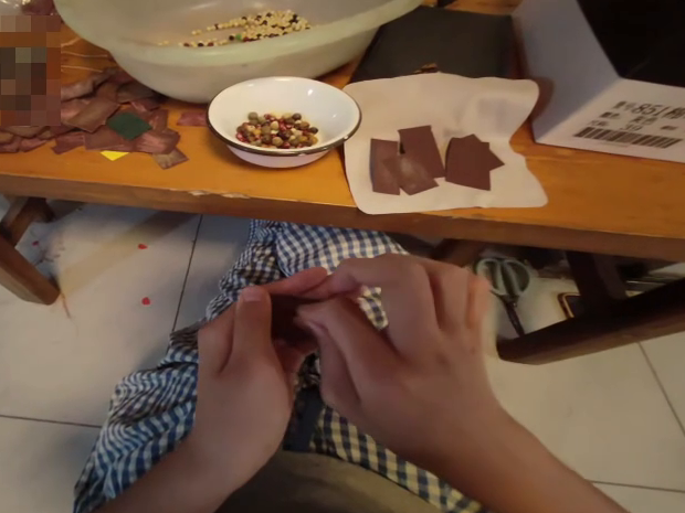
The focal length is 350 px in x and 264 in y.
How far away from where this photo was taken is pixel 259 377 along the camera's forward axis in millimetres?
161

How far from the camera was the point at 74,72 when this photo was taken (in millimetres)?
277

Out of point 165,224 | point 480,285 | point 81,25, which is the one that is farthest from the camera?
point 165,224

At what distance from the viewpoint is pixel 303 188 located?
0.272 meters

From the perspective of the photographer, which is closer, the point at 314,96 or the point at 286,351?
the point at 286,351

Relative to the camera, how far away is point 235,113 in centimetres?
27.4

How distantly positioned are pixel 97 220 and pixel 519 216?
29.44 inches

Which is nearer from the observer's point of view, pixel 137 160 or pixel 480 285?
pixel 480 285

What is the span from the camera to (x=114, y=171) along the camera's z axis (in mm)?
239

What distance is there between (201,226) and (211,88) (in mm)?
491

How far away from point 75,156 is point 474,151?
33.4 cm

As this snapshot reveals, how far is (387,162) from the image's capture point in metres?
0.291

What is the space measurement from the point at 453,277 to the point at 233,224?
0.626 meters

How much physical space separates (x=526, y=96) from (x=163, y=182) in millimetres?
295

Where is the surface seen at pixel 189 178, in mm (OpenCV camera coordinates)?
(-120, -83, 253)

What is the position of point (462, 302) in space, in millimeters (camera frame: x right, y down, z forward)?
(45, 24, 168)

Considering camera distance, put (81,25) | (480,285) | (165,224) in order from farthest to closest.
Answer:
(165,224) → (81,25) → (480,285)

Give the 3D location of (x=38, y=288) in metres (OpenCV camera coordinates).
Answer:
(-0.521, 0.080, 0.490)

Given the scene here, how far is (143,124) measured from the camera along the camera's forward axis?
26.6 cm

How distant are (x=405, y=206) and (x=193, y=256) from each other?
0.517m

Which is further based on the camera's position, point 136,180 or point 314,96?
point 314,96

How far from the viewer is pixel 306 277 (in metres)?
0.200

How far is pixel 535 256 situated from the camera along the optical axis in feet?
2.865
